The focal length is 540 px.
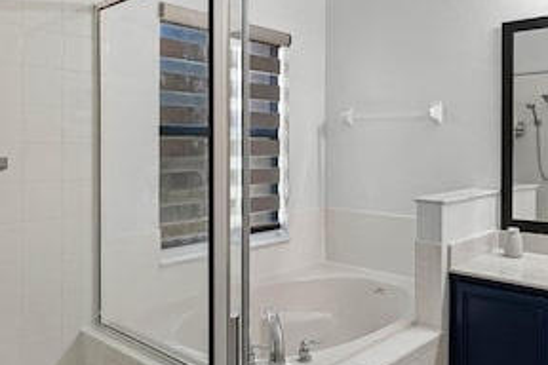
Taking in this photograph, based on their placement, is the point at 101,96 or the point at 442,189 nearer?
the point at 101,96

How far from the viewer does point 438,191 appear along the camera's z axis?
2.88 metres

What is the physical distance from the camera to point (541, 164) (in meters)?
2.44

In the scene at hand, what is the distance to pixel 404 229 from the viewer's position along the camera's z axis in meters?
3.02

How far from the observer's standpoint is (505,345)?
2120mm

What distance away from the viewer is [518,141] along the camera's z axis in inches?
98.6

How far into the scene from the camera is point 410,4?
291 cm

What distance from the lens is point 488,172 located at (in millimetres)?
2646

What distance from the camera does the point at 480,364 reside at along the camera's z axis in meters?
2.21

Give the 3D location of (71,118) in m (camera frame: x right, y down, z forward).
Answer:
(-0.53, -0.18, 1.47)

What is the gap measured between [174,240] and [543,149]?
1.88m

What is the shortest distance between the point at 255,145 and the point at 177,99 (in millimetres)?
1383

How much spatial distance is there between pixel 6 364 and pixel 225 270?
0.64 m

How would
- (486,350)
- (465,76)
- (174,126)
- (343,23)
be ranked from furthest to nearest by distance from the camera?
1. (343,23)
2. (465,76)
3. (486,350)
4. (174,126)

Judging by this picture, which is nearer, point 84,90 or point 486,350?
point 84,90

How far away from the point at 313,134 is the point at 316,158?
16 cm

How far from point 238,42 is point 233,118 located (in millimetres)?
304

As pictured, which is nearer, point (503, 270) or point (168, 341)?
point (168, 341)

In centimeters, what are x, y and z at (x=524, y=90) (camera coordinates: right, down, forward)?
(122, -45, 248)

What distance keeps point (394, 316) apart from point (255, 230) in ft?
2.79

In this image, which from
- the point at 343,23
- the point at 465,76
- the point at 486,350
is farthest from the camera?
the point at 343,23

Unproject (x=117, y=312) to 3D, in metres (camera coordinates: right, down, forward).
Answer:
(-0.41, 0.34, 1.51)

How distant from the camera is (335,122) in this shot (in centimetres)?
333
